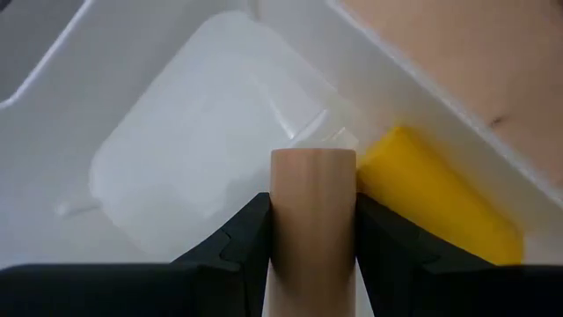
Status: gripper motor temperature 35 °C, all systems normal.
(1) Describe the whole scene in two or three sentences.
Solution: A black two-fingered gripper holds a tan, rod-shaped object upright in the foreground. Behind it is a pale container with a whitish translucent item and a yellow object inside. A brown surface shows beyond the container at the upper right.
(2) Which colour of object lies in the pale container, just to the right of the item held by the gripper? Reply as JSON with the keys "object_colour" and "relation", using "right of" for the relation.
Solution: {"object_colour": "yellow", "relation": "right of"}
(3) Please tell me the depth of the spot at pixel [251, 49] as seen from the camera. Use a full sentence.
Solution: From the look of it, the spot at pixel [251, 49] is 13 cm from the camera.
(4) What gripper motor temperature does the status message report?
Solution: The reported gripper motor temperature is 35 °C.
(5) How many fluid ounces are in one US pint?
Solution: 16 fluid ounces
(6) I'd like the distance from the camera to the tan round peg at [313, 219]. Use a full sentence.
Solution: The tan round peg at [313, 219] lies at roughly 9 cm from the camera.
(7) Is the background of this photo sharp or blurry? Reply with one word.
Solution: Blurry
